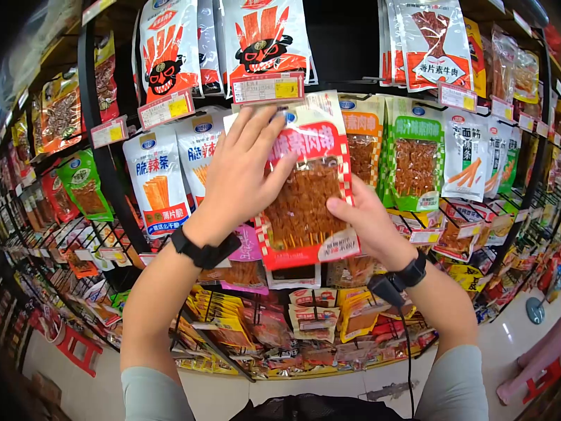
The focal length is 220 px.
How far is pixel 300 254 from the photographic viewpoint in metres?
0.351

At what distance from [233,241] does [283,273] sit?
1.311 feet

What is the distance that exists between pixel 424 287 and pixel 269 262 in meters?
0.257

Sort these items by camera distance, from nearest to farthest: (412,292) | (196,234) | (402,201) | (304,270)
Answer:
1. (196,234)
2. (412,292)
3. (402,201)
4. (304,270)

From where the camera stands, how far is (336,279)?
0.600 m

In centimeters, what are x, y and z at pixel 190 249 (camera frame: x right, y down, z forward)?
(-11.2, 4.8, 24.8)

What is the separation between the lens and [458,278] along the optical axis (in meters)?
0.611

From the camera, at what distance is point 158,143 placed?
410 millimetres

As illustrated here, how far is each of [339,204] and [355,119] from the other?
0.790 ft

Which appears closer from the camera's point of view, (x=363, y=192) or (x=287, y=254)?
(x=363, y=192)

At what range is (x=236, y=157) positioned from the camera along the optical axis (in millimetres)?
246

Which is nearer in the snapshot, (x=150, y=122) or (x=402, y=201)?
(x=150, y=122)

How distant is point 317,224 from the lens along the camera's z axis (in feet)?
1.049

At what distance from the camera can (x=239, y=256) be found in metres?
0.578

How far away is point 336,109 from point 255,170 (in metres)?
0.139

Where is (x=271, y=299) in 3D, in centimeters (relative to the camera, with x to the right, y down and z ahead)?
(-3.8, 35.7, 81.3)

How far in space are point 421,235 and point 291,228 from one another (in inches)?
11.23

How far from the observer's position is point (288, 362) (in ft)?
2.858

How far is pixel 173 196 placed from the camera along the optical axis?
445mm

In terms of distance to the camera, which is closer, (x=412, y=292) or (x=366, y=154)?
(x=412, y=292)

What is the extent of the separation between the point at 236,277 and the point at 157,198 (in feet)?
1.107

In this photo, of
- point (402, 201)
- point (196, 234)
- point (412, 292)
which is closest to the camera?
point (196, 234)

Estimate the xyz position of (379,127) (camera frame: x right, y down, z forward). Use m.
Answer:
(0.210, -0.180, 0.405)
